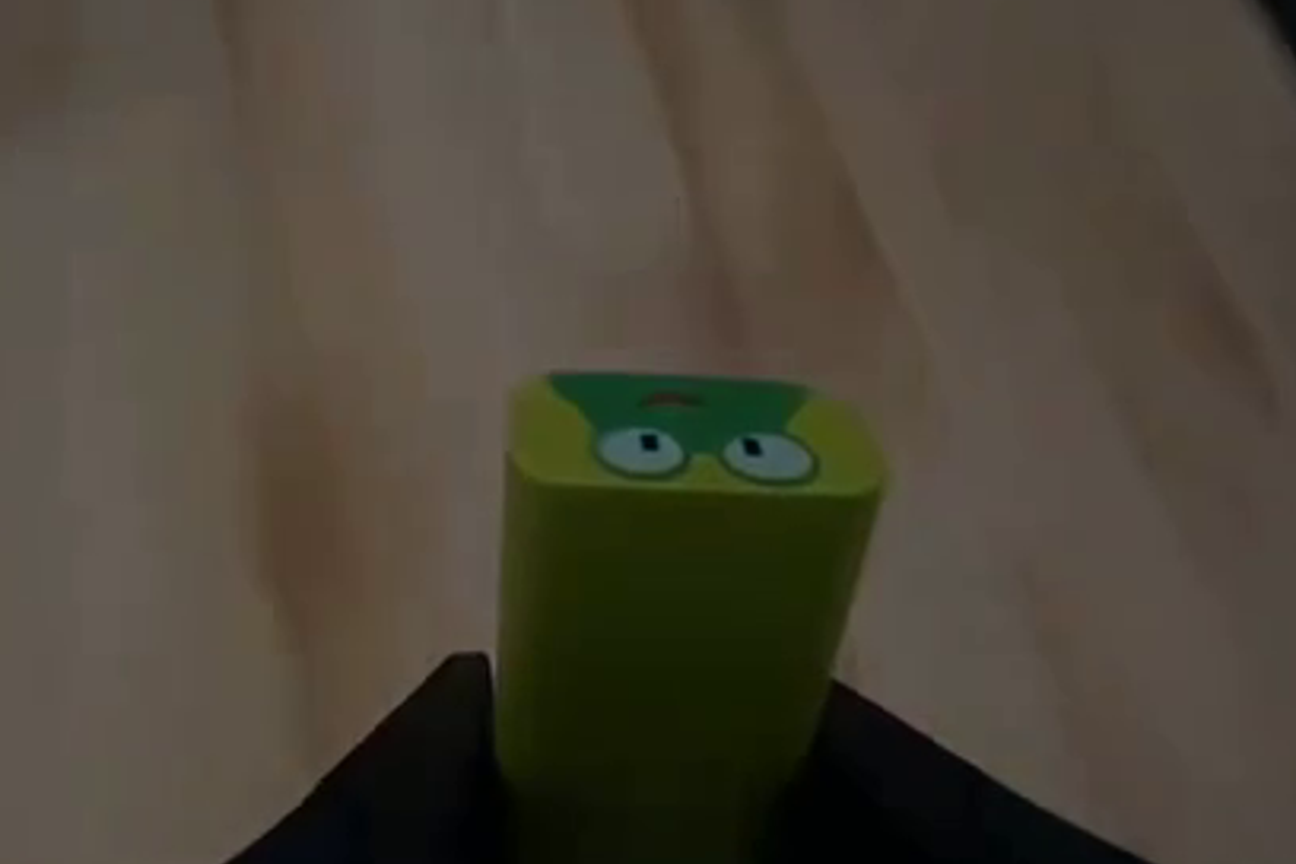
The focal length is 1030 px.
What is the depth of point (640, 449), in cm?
6.7
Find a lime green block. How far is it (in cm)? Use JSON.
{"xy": [694, 484], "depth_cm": 6.5}
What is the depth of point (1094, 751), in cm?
24.8
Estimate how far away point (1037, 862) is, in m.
0.063
